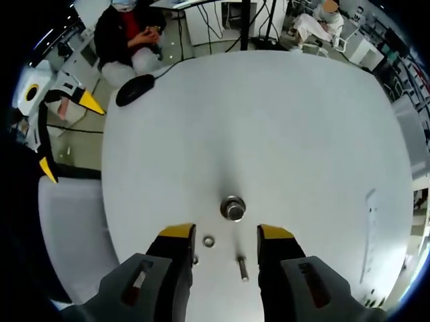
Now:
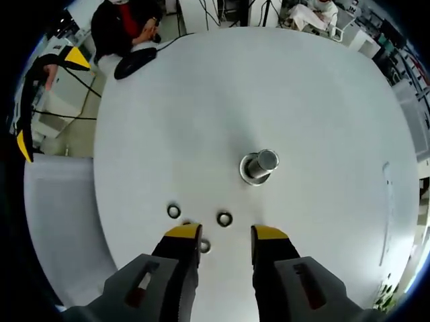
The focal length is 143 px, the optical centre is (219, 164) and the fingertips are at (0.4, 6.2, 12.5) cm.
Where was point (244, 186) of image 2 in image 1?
[224, 220]
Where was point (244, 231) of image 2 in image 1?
[226, 252]
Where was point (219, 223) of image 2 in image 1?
[205, 244]
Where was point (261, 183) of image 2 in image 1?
[237, 220]
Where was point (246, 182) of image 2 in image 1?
[225, 218]
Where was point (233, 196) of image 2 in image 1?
[215, 226]
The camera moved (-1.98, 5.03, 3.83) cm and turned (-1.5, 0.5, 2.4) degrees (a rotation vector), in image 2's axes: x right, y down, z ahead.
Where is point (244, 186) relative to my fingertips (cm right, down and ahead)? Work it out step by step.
Match in image 1: (224, 220)
Lens distortion: too large to triangulate
Depth ~ 17.1 cm
Right of the camera = (x - centre x) * depth / focal length = (244 - 219) * 17.1 / 143 = 3.0 cm
Down from the camera = (y - centre y) * depth / focal length = (186 - 164) * 17.1 / 143 = 2.6 cm
From the fingertips = (right, down, depth) - fingertips = (3.0, 2.6, 17.1) - (0.4, 6.2, 12.5) = (2.6, -3.6, 4.6) cm
Between the fingers? no
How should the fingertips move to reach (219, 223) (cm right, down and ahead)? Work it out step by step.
Match in image 1: (205, 244)
Lens distortion: too large to triangulate
Depth ~ 16.4 cm
Right of the camera ~ 0.0 cm
Down from the camera ~ 7.2 cm
From the fingertips = (right, down, depth) - fingertips = (0.0, 7.2, 16.4) - (0.4, 6.2, 12.5) = (-0.4, 1.0, 3.9) cm
Between the fingers? no
